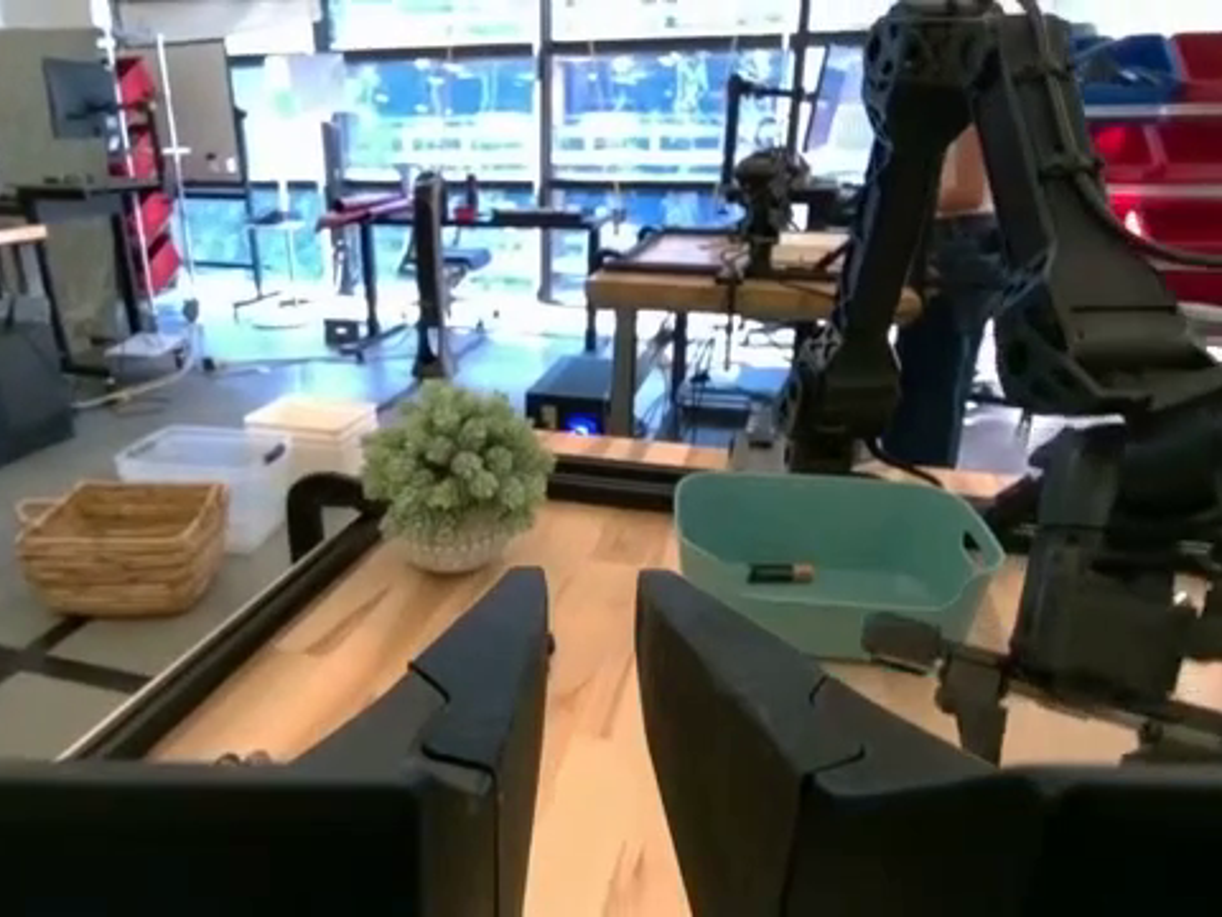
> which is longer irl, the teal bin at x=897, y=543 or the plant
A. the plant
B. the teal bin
B
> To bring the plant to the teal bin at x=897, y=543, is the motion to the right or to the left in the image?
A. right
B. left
A
